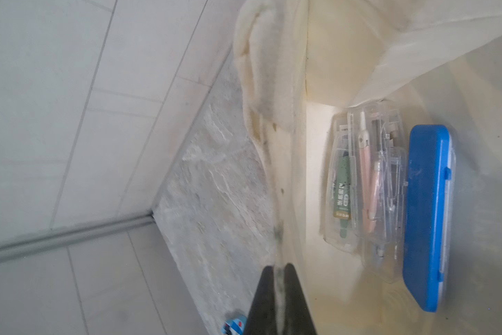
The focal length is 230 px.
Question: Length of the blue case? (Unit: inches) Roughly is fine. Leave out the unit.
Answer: 7

